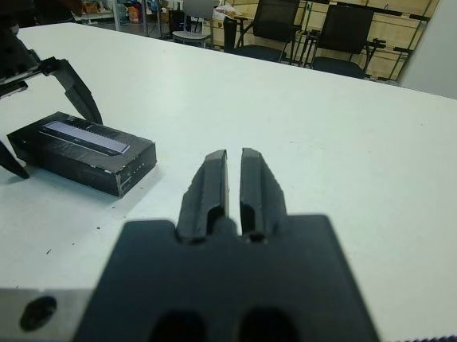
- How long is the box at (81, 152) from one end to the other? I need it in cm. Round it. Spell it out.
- thirteen centimetres
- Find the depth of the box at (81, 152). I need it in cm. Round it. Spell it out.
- twenty-one centimetres
